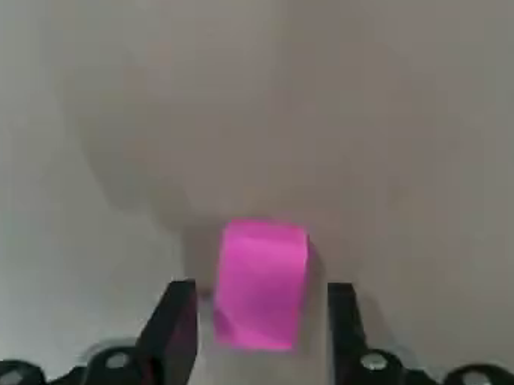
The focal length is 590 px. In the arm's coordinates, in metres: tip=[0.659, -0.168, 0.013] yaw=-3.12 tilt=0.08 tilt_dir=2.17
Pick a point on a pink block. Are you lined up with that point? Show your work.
Pink block: pixel (263, 260)
Where the gripper would land: (263, 307)
Gap right in the image ≈ 0.000 m
Gap up in the image ≈ 0.013 m
Image right, in the arm's axes = (cos(yaw), sin(yaw)) = (cos(-3.12), sin(-3.12)) = (-1.000, -0.022)
Image up, in the arm's axes = (-sin(yaw), cos(yaw)) = (0.022, -1.000)
Move = gap right × image right + gap up × image up = 0.000 × (-1.000, -0.022) + 0.013 × (0.022, -1.000) = (0.000, -0.013) m
New position = tip + move = (0.659, -0.168) + (0.000, -0.013) = (0.659, -0.181) m
Length of the move = √(0.000² + (-0.013)²) = 0.013 m
Lined up (within 0.02 m)? 0.013 < 0.02, so yes
